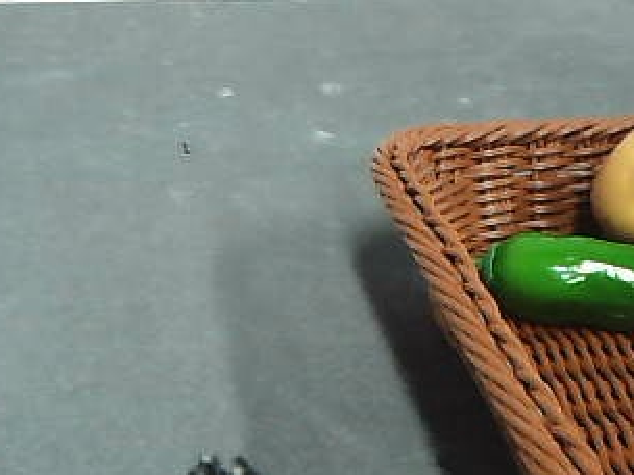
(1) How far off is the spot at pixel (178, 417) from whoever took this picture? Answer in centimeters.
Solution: about 31.5 cm
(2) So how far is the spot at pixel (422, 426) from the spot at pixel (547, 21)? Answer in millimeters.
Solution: about 470 mm
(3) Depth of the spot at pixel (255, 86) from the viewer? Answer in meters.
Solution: about 0.582 m
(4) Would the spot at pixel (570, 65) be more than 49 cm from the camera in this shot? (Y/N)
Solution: Y
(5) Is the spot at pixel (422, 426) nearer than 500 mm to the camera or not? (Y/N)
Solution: Y
